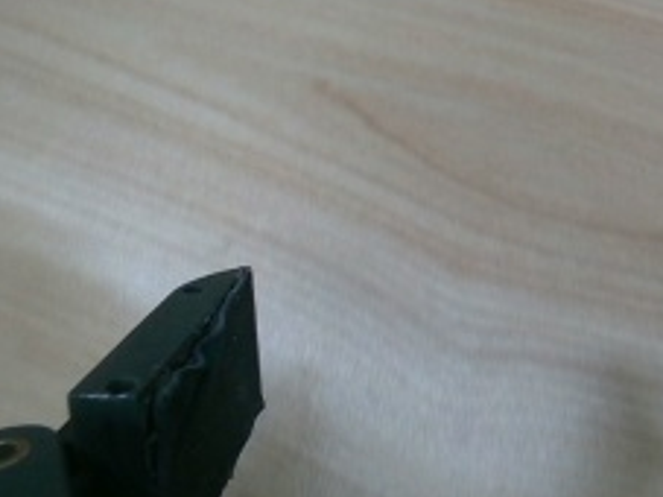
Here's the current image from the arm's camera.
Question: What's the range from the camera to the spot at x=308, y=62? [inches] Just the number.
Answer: 5.8

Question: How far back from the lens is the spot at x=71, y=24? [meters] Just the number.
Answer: 0.158

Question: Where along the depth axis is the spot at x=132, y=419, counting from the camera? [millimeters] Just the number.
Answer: 67

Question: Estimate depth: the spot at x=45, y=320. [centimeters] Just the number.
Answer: 12.9

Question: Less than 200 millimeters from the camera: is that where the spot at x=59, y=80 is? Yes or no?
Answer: Yes.

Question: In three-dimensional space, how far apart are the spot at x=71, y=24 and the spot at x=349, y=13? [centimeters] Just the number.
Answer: 6.4

